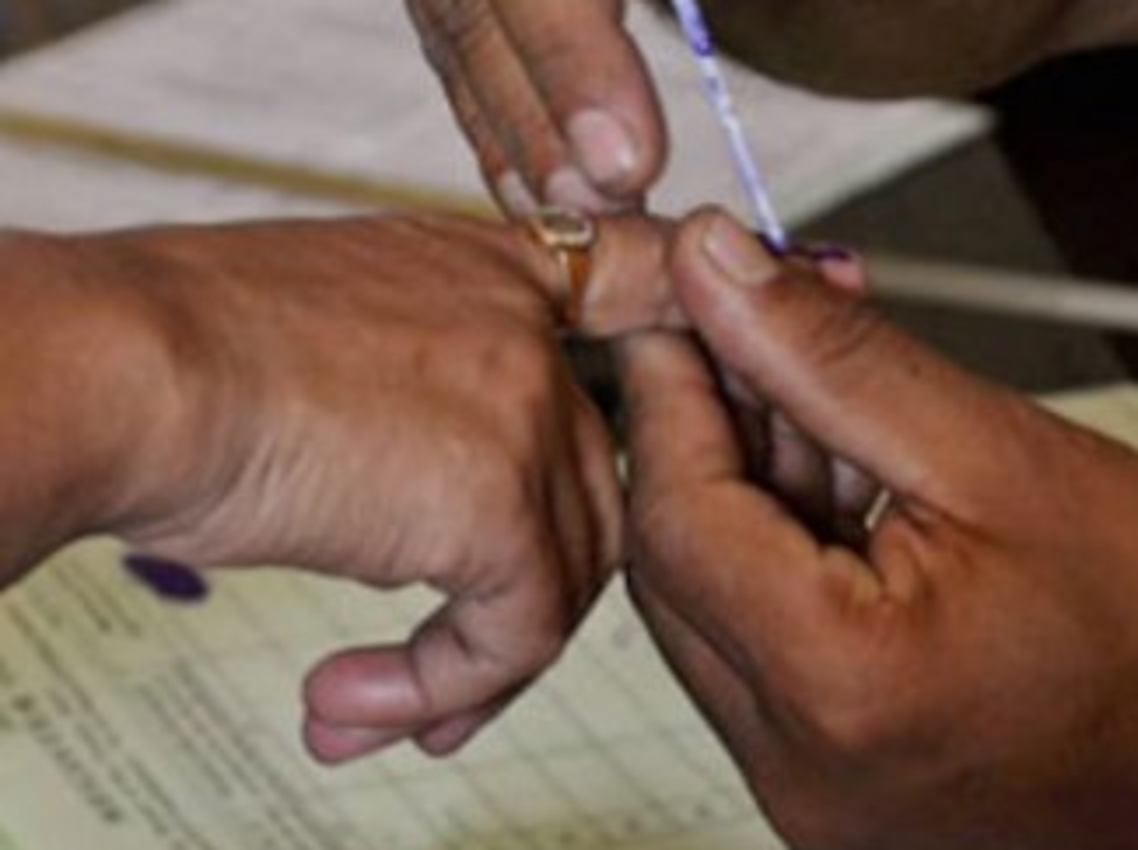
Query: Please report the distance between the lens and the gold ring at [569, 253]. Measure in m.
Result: Around 0.794 meters
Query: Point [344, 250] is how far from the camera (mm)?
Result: Around 776 millimeters
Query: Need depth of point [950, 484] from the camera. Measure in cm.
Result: Around 75.3 centimeters
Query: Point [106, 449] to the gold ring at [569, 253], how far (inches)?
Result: Around 3.7 inches
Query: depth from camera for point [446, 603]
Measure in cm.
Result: Around 77.8 centimeters
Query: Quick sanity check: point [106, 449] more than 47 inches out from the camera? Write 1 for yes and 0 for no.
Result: 0
